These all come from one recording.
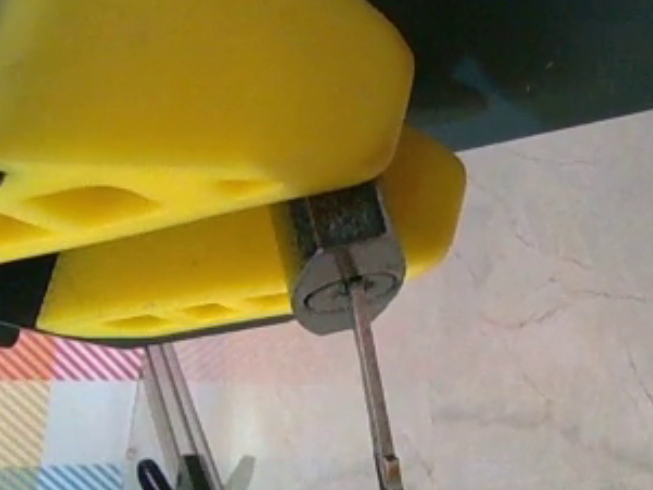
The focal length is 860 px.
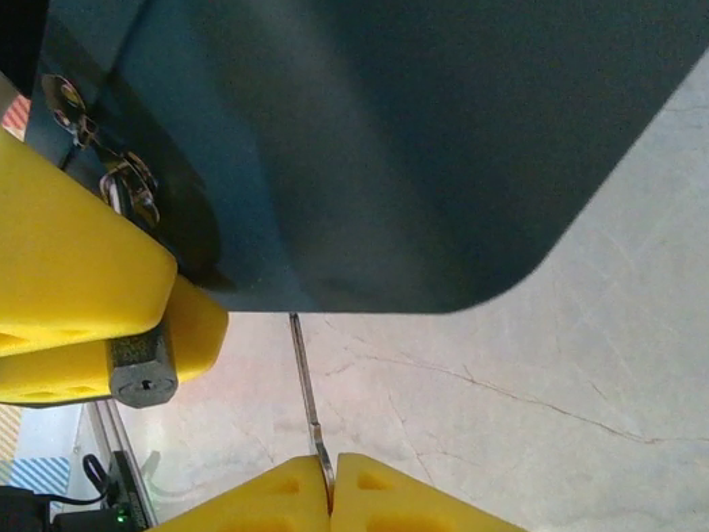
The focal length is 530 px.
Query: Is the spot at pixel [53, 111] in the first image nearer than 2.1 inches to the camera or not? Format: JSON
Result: {"answer": false}
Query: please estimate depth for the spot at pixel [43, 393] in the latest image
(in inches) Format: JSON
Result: {"answer_in": 5}
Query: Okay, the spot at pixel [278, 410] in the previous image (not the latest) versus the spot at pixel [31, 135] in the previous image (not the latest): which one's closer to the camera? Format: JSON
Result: {"answer": "spot at pixel [31, 135] in the previous image (not the latest)"}
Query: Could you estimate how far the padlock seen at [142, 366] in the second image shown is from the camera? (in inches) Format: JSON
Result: {"answer_in": 4}
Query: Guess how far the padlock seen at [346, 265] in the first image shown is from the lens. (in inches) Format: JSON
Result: {"answer_in": 4}
